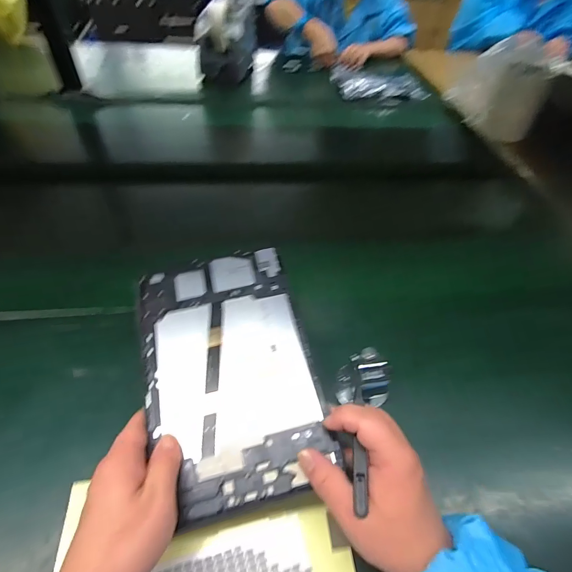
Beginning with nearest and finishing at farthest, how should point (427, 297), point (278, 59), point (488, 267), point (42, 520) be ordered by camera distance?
point (42, 520), point (488, 267), point (427, 297), point (278, 59)

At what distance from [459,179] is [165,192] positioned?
714mm

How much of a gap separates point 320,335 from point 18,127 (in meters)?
1.097

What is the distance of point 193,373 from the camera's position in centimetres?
32.0

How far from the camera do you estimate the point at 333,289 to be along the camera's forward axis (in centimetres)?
103.5

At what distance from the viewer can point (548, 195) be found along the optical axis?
26.40 inches

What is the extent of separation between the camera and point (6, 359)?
38.3cm

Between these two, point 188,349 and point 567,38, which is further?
point 567,38

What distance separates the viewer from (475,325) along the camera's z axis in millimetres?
835

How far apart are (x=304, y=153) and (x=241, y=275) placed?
2.734ft

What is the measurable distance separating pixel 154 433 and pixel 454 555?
0.771 ft

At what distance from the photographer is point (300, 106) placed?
1.006 m

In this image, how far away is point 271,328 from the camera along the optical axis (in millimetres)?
347

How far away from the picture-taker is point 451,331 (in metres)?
0.876

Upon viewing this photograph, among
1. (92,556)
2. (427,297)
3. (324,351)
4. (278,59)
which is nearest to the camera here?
(92,556)

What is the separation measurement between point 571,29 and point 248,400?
1417 mm

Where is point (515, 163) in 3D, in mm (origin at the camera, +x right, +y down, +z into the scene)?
(454, -241, 711)

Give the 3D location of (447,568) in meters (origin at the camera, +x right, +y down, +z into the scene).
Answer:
(0.101, 0.177, 0.215)

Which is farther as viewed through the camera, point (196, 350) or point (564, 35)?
point (564, 35)

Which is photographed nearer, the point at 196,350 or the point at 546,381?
the point at 196,350

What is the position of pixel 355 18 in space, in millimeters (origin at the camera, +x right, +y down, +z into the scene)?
(214, -828, 1134)

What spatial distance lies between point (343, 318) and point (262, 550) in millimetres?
771

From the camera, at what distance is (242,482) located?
272 millimetres
